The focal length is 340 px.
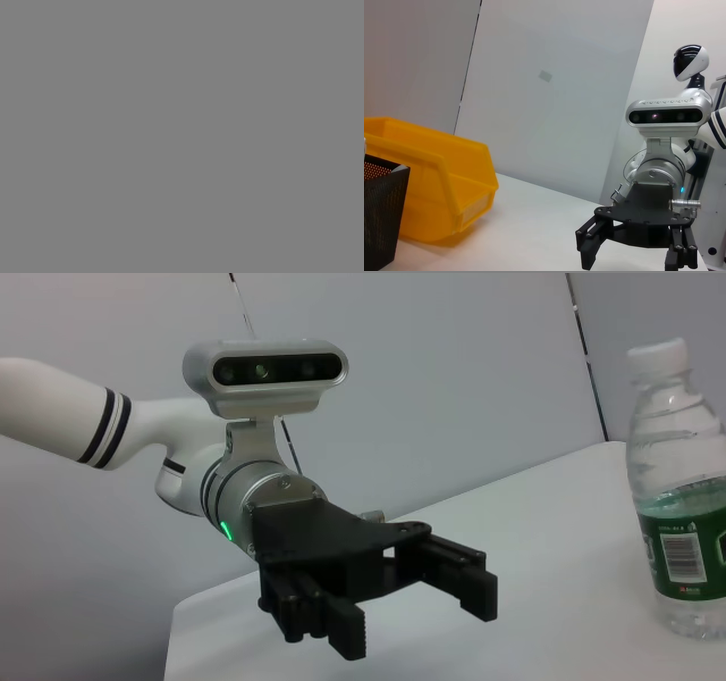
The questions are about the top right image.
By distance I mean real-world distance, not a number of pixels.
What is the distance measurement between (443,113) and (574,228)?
421mm

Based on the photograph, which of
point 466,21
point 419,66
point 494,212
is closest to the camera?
point 494,212

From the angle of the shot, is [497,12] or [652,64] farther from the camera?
[652,64]

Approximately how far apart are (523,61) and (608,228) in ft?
1.823

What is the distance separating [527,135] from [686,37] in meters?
1.915

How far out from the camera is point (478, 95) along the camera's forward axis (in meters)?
0.883

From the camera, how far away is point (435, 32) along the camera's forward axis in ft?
2.317

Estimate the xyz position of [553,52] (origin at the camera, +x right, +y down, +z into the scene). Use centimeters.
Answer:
(2.9, -20.4, 83.6)

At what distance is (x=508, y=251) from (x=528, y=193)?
0.280 meters

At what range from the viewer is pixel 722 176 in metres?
1.935

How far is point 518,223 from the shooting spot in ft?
1.921

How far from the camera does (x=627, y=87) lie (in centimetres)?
81.6

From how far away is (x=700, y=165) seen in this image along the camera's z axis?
194.5 cm

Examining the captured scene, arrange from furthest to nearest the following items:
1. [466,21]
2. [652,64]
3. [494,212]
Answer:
[652,64] → [466,21] → [494,212]

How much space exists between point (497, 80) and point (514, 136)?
0.151m

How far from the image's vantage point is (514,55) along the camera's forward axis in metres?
0.854

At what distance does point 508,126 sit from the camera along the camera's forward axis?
2.884ft

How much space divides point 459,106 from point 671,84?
6.243 ft

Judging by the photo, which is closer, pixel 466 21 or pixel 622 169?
pixel 466 21

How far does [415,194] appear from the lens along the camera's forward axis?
0.433 meters

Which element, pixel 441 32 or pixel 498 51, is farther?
pixel 498 51

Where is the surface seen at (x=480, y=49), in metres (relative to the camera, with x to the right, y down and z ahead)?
(-0.153, -0.220, 0.867)

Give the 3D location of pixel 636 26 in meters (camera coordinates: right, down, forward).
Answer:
(0.220, -0.254, 0.800)
